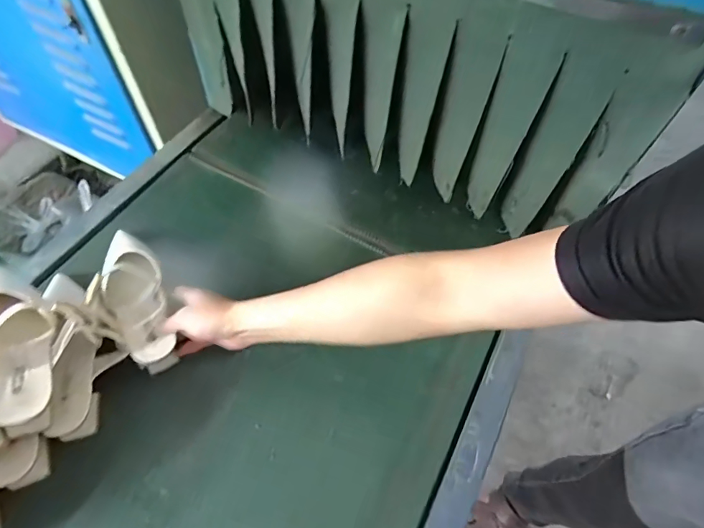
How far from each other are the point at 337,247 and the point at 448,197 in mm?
191

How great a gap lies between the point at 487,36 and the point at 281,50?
313 millimetres

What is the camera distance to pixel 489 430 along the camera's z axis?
532mm

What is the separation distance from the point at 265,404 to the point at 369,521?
181 millimetres

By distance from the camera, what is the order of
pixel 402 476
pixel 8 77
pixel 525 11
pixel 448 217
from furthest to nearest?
pixel 8 77, pixel 448 217, pixel 402 476, pixel 525 11

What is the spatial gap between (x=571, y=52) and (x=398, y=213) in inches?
13.07

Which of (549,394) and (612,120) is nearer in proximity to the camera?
(612,120)

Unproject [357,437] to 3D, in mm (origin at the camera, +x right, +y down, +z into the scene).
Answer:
(6, 215, 541)

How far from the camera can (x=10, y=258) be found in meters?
1.335

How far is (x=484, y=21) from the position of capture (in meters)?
0.480

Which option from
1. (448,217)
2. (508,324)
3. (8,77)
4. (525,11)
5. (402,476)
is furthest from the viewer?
(8,77)

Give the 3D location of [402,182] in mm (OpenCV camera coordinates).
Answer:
(83, -134, 720)

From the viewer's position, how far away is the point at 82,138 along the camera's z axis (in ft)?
3.641

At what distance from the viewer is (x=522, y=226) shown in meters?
0.656

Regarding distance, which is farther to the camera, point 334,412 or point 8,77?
point 8,77

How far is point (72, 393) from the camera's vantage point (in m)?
0.528

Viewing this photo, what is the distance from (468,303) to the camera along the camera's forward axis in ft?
1.260

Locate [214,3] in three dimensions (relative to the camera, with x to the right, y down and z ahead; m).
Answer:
(-0.203, -0.387, 0.650)

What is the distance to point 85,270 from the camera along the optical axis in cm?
66.0

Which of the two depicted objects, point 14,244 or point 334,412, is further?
point 14,244

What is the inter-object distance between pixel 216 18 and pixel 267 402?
0.573 meters

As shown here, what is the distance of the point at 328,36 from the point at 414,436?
545 millimetres

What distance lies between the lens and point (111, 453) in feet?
1.724
